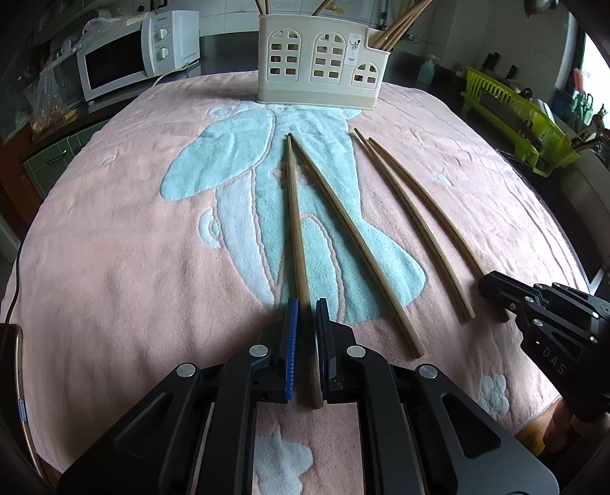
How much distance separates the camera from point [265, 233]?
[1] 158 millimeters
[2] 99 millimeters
[1]
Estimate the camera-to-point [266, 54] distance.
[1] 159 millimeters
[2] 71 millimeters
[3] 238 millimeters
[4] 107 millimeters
[3]
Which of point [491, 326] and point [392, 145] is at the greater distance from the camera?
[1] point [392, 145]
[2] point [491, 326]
[1]
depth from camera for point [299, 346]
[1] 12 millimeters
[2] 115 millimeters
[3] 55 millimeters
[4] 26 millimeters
[2]
